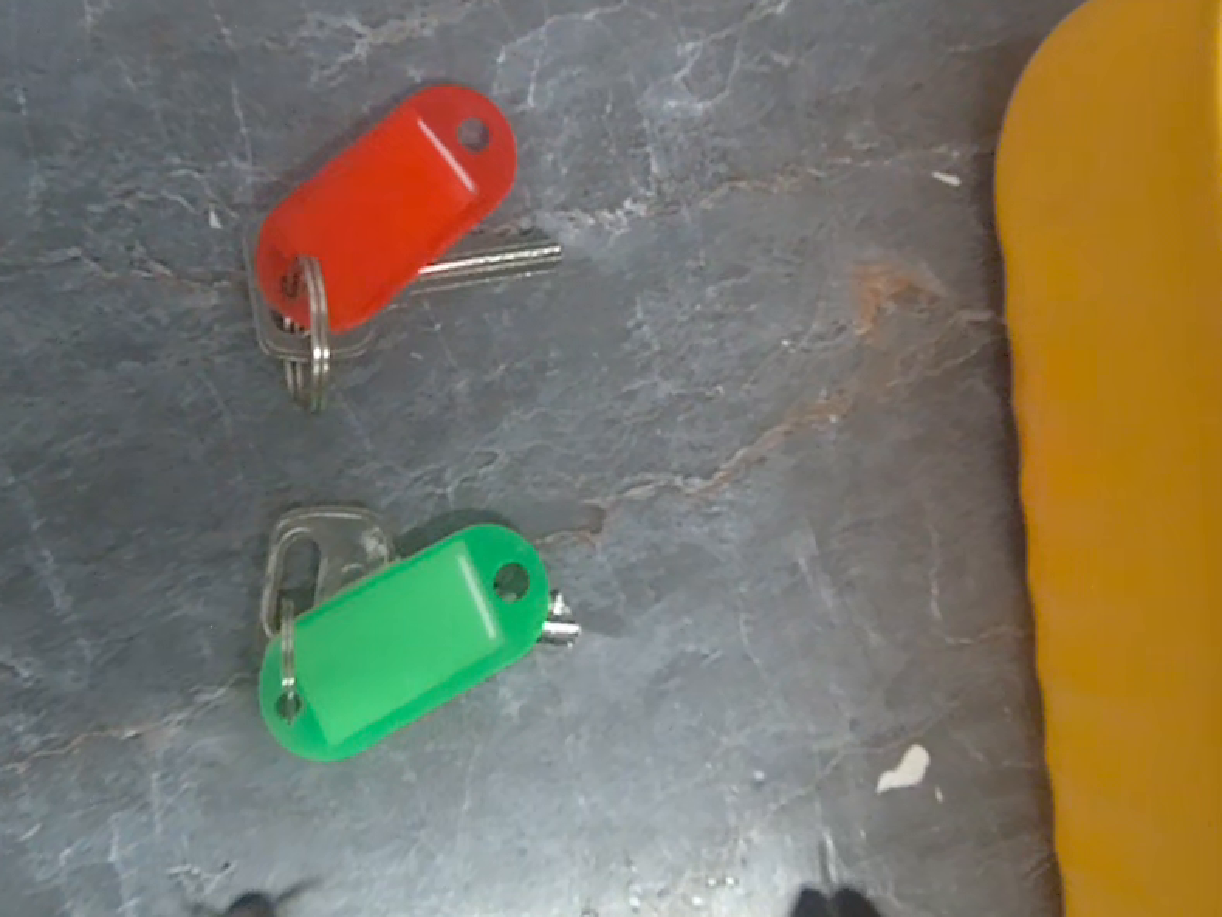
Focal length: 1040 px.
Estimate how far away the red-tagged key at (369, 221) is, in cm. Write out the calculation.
Physical size ≈ 4.9 cm
Edge pixels: (272, 306), (498, 109)
Apparent size = √((498 - 272)² + (306 - 109)²) = 300 px
Distance = focal length × physical size / apparent size = 1040 × 4.9 / 300 = 17.0 cm
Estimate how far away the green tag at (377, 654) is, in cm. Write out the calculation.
Physical size ≈ 4.9 cm
Edge pixels: (264, 719), (540, 562)
Apparent size = √((540 - 264)² + (719 - 562)²) = 318 px
Distance = focal length × physical size / apparent size = 1040 × 4.9 / 318 = 16.0 cm
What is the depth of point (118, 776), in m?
0.159
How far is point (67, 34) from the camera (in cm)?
16.4
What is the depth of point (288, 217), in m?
0.166
